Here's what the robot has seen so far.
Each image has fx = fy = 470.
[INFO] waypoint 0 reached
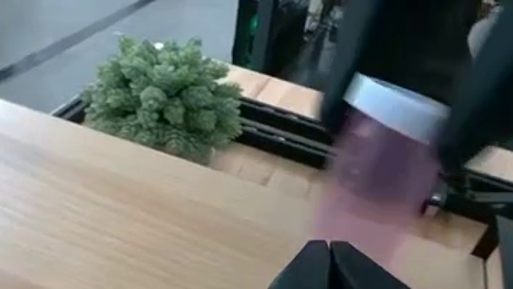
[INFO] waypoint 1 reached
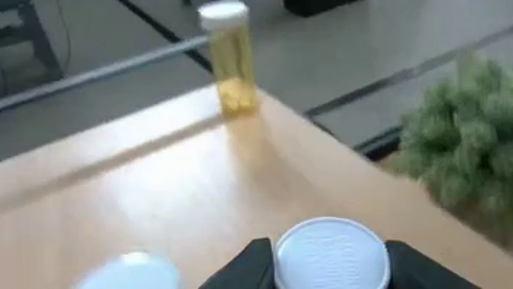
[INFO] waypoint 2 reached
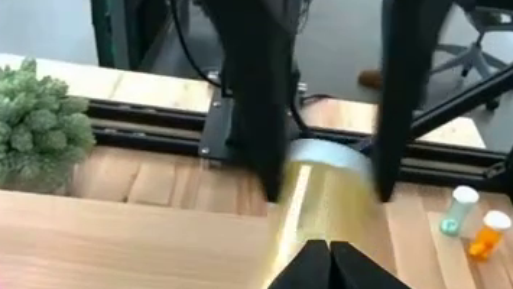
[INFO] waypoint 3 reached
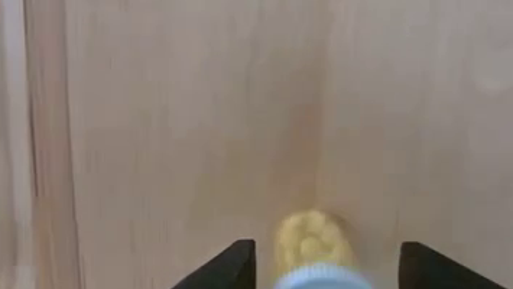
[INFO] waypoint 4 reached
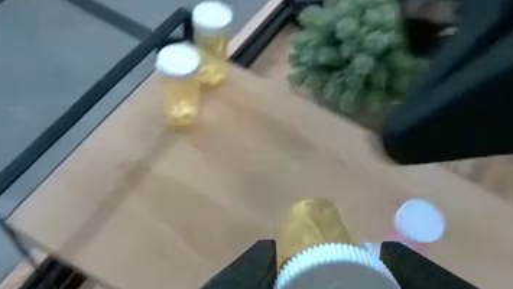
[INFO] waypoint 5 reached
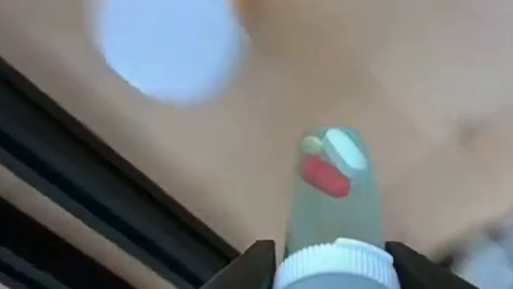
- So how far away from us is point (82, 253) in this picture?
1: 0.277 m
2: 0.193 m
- 2
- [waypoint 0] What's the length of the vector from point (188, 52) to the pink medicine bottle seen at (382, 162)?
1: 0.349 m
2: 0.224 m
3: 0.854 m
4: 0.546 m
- 1
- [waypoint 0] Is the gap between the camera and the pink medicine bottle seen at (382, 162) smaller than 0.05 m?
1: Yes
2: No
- 2
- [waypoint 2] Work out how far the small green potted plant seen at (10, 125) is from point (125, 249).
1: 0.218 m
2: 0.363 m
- 1
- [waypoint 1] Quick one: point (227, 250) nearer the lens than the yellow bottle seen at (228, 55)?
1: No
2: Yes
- 2
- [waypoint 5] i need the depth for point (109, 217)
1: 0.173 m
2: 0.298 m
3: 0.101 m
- 1
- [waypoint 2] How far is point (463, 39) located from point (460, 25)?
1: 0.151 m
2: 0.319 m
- 1
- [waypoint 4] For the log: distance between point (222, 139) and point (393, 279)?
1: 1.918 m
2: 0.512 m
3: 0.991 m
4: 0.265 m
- 4
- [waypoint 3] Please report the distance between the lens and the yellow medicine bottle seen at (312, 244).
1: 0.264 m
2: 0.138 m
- 2
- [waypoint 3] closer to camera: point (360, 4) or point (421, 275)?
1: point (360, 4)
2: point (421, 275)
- 2
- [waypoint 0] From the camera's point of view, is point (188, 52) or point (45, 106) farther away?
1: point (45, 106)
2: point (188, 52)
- 1
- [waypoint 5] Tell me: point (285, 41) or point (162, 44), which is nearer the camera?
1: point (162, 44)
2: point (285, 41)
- 1
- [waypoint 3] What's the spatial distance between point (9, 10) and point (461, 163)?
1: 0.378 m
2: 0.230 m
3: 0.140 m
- 3
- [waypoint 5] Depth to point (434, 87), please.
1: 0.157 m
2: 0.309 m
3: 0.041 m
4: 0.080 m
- 1
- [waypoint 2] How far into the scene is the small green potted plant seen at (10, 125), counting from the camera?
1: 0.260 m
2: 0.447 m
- 2
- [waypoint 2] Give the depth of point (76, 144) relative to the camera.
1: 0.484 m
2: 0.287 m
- 1
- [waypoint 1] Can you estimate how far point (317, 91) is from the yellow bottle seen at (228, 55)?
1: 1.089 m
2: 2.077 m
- 2
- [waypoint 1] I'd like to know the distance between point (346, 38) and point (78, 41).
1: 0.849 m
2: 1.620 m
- 2
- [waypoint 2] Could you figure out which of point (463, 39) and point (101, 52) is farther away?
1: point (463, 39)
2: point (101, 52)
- 1
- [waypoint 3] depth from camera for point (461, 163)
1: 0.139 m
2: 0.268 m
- 1
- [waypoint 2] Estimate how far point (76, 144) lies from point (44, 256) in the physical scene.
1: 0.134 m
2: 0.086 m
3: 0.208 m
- 3
